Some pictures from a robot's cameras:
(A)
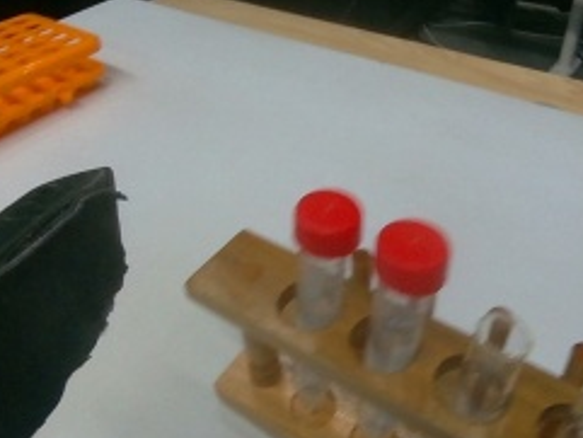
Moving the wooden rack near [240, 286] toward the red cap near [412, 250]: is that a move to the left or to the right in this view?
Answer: right
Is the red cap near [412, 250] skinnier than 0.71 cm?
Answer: no
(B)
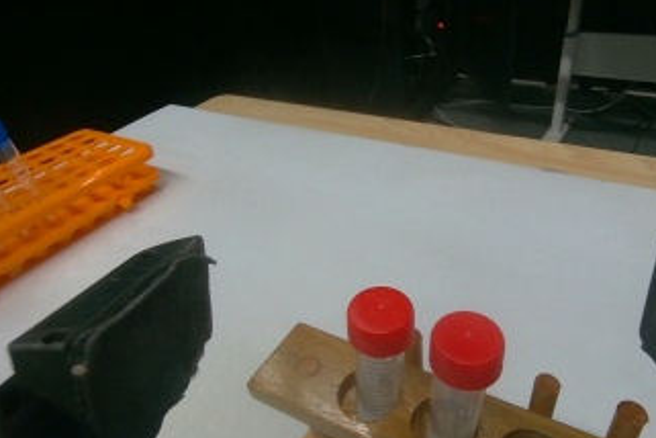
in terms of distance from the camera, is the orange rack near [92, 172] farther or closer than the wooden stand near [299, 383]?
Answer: farther
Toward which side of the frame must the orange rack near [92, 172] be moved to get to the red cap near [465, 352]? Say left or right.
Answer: right
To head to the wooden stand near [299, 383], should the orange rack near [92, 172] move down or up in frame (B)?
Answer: down
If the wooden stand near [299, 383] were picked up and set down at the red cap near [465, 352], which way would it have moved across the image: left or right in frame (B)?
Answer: right
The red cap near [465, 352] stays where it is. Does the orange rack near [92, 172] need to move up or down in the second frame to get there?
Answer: down
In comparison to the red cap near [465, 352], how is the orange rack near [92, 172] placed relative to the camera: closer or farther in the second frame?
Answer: farther
